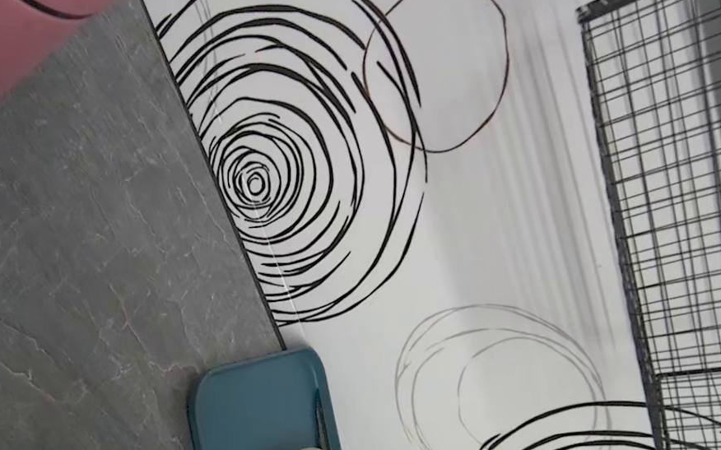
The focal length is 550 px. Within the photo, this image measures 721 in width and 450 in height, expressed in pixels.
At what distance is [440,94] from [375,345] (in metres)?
0.234

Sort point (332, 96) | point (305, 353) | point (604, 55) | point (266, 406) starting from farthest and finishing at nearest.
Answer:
1. point (305, 353)
2. point (332, 96)
3. point (266, 406)
4. point (604, 55)

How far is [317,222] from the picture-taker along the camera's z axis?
1.855ft

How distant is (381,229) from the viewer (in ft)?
1.810

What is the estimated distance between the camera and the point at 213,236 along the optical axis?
50.5 centimetres

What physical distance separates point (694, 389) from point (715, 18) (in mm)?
263

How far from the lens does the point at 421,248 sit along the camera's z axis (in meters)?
0.546

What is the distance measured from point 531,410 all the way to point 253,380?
272mm

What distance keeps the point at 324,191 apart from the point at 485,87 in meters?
0.159

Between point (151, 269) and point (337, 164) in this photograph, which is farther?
point (337, 164)

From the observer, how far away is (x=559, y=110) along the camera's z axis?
0.490m

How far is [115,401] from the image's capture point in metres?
0.348

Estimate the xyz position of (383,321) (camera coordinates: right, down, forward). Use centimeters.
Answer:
(2.0, 9.5, 57.4)

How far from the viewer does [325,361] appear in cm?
60.1

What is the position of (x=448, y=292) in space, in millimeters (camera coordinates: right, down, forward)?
(79, 64, 549)

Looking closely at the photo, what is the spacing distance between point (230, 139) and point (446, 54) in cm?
20.9

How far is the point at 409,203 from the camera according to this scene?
0.540 meters

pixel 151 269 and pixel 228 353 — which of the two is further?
pixel 228 353

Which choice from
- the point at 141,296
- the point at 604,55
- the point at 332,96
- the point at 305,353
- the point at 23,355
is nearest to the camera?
the point at 23,355

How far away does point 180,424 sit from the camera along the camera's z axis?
0.398 metres

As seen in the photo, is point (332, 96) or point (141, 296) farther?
point (332, 96)

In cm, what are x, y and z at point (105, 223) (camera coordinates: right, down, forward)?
(-19.0, -0.2, 39.0)

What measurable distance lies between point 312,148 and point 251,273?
132mm
